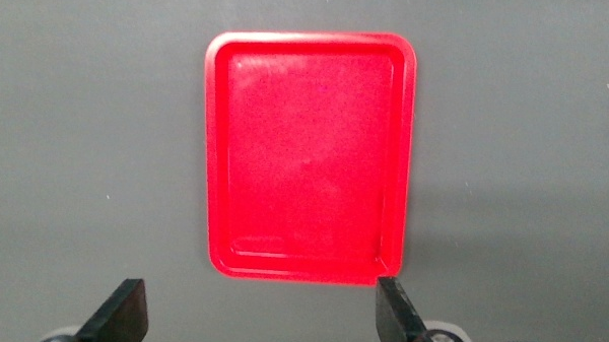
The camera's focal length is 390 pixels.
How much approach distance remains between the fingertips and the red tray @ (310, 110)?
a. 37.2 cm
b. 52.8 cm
a.
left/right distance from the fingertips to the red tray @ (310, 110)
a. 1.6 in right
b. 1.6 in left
a.
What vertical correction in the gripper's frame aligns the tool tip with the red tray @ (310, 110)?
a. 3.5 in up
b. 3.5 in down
a.
